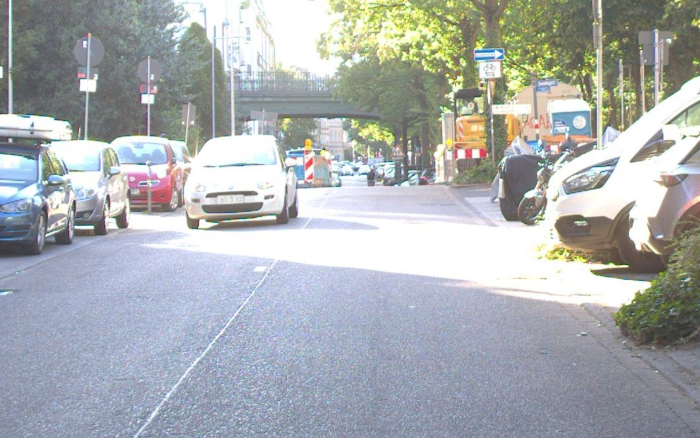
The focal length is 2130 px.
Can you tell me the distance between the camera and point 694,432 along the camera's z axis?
1084 centimetres

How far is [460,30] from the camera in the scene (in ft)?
224

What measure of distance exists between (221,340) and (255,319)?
5.79ft

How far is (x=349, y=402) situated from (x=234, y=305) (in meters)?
6.99

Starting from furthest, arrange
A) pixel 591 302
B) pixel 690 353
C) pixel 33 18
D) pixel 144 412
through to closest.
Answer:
pixel 33 18
pixel 591 302
pixel 690 353
pixel 144 412

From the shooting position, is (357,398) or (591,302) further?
(591,302)

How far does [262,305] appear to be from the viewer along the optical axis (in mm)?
18870

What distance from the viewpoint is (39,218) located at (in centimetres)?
2796

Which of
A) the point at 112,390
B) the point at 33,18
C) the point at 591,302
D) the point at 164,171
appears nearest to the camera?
the point at 112,390

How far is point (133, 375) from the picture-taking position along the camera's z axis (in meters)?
13.8

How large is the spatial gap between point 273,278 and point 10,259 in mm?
5931

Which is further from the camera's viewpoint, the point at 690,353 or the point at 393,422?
the point at 690,353

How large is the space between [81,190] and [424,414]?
62.2 ft

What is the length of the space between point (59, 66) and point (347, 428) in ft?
204

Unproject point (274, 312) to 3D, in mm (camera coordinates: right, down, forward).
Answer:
(-636, 788, 18094)

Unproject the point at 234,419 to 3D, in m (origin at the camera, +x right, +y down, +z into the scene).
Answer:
(-0.62, 1.06, 11.39)

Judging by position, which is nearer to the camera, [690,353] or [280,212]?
[690,353]

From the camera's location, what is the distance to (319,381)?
13.1 m

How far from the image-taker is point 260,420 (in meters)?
11.4

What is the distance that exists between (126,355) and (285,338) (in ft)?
4.66

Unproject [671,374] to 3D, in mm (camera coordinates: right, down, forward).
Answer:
(2035, 975, 13410)

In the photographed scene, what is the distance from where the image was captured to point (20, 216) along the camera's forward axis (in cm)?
2785

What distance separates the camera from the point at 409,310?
1836 cm
